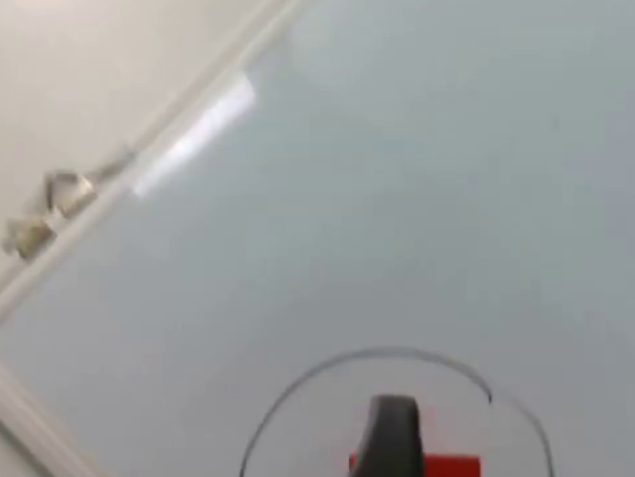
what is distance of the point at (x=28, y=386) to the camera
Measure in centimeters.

Approximately 36.9 cm.

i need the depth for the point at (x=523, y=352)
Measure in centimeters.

The depth is 36.1 cm.

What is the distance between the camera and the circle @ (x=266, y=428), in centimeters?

Depth: 35.7 cm.

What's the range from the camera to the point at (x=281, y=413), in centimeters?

The depth is 35.9 cm.

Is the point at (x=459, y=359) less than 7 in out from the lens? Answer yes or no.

No.

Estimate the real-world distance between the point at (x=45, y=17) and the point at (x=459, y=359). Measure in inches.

Looks like 11.0 in.

